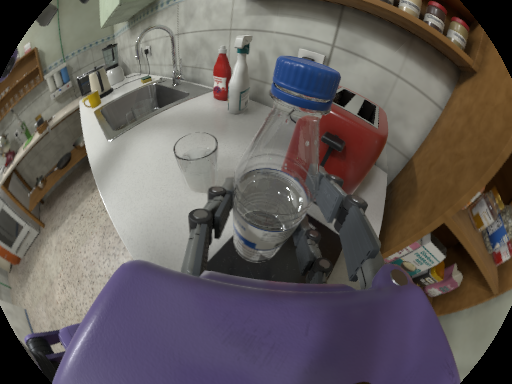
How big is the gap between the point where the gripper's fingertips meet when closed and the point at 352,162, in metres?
0.167

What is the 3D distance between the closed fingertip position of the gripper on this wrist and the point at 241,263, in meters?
0.136

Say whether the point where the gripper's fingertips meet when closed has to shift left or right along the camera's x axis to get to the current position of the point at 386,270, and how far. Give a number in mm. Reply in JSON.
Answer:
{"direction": "right", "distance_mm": 28}

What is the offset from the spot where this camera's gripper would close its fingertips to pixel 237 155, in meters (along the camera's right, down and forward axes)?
(-0.057, -0.098, 0.255)

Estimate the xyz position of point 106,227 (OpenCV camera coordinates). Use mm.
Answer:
(-1338, 318, 1066)

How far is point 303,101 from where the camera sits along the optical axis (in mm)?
62

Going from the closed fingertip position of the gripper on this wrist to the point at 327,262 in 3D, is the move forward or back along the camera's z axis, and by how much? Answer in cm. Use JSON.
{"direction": "back", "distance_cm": 3.7}

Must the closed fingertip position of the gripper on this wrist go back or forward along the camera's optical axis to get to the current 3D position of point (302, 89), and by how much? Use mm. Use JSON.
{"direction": "back", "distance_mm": 88}

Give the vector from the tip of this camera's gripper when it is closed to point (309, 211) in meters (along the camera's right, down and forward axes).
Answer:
(0.095, 0.030, 0.180)

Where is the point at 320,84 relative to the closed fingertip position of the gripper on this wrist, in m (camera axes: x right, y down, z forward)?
(0.014, -0.052, -0.092)

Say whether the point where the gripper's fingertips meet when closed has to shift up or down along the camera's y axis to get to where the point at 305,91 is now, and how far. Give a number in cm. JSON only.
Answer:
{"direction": "up", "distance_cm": 5.0}

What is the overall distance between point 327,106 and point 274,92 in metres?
0.025

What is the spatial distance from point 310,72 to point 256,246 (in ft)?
0.466

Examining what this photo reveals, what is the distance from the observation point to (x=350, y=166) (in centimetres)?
23.2

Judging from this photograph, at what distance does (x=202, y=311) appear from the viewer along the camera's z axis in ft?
0.074

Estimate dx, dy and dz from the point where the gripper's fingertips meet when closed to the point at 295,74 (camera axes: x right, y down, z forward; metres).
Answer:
(0.004, -0.056, -0.092)

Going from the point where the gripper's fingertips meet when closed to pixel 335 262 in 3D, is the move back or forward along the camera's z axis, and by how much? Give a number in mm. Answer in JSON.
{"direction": "forward", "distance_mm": 101}

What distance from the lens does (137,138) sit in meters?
0.415

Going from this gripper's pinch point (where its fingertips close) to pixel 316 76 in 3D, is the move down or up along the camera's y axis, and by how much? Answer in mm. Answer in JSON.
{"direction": "up", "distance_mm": 54}
